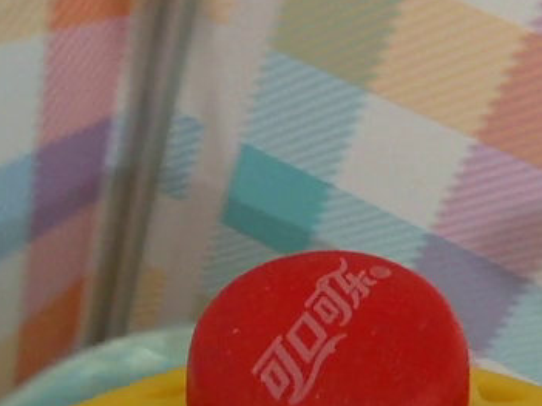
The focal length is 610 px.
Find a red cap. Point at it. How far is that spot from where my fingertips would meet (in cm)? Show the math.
Where the fingertips would meet: pixel (336, 395), depth ≈ 9.3 cm
Red cap: pixel (328, 386), depth ≈ 6.1 cm
Forward = object depth - fingertip depth = 6.1 - 9.3 = -3.2 cm
Right of the fingertips ≈ -0.1 cm
Down from the fingertips ≈ -1.3 cm
Distance = sqrt(forward^2 + right^2 + down^2) = sqrt((-3.2)^2 + (-0.1)^2 + (-1.3)^2) = 3.5 cm
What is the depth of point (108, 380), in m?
0.353
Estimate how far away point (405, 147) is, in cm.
47.0
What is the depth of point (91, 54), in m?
0.428
